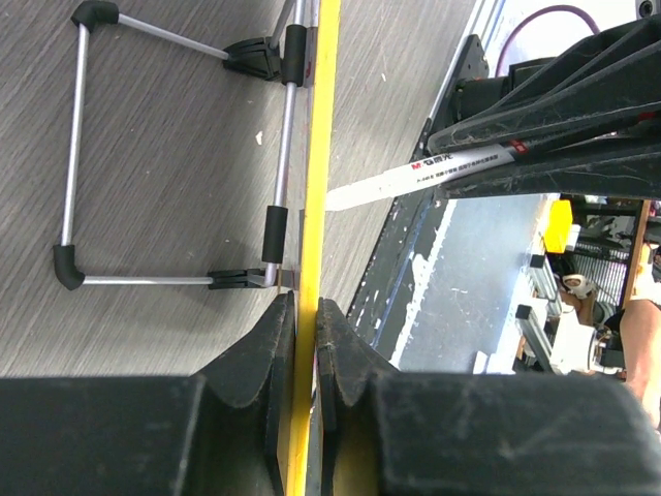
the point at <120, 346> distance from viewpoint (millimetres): 271
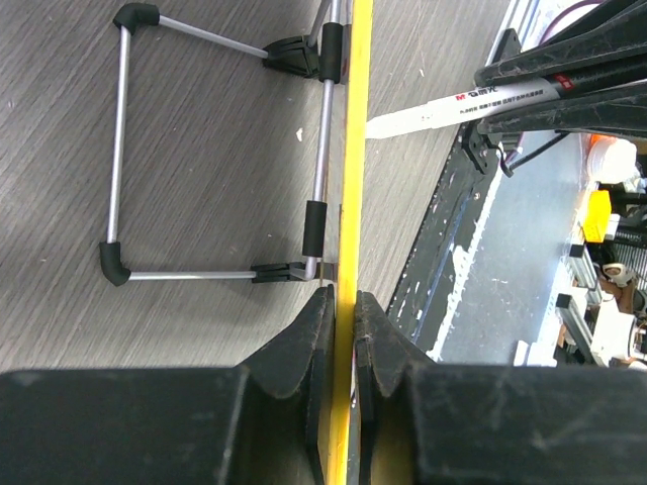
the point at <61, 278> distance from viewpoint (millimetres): 240
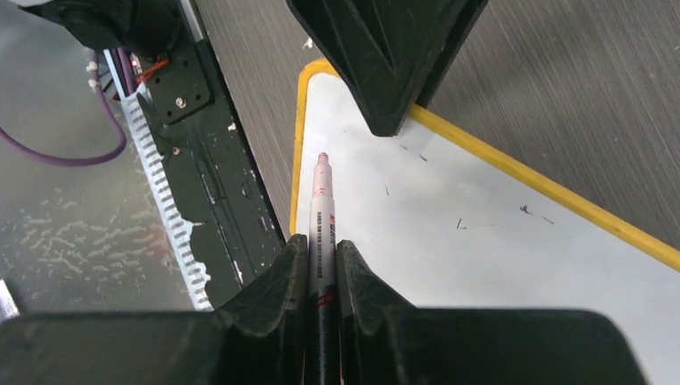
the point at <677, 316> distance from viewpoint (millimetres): 165
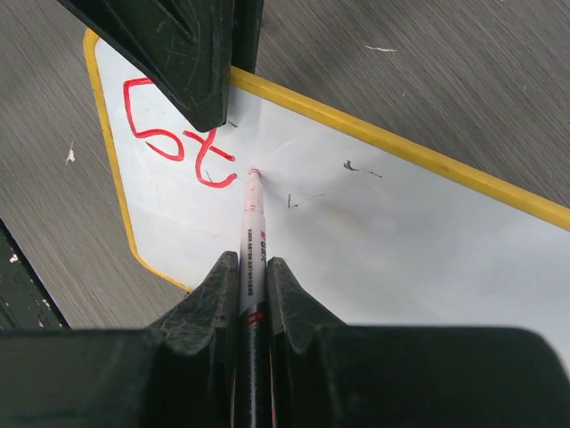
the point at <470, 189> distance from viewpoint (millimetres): 144
